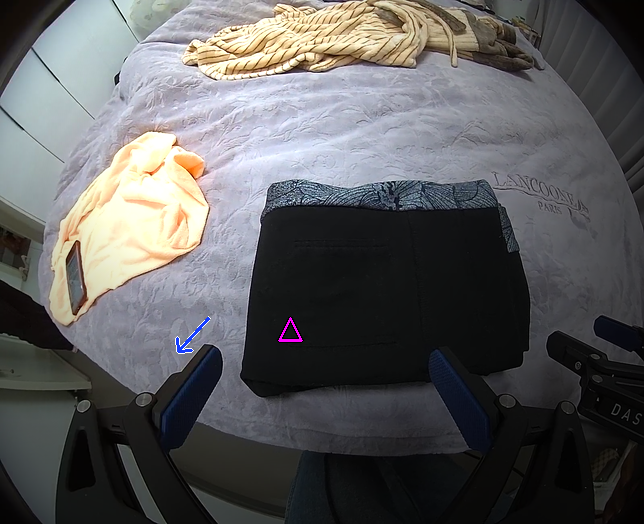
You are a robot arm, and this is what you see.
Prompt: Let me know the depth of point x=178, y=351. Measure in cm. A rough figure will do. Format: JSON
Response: {"estimate_cm": 28}

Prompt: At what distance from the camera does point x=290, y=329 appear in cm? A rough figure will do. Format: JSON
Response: {"estimate_cm": 22}

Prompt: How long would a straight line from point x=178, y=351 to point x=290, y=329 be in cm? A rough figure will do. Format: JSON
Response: {"estimate_cm": 18}

